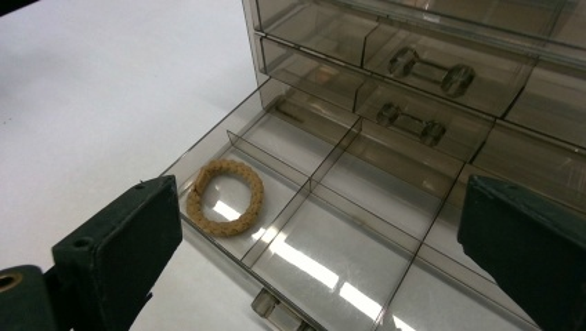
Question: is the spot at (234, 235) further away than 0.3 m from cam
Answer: no

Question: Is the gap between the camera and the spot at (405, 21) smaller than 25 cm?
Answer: yes

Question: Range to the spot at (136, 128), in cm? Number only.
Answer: 25.0

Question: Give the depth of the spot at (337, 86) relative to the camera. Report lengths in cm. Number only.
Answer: 18.1

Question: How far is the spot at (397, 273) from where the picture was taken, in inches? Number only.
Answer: 6.5

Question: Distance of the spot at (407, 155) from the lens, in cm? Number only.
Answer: 20.9

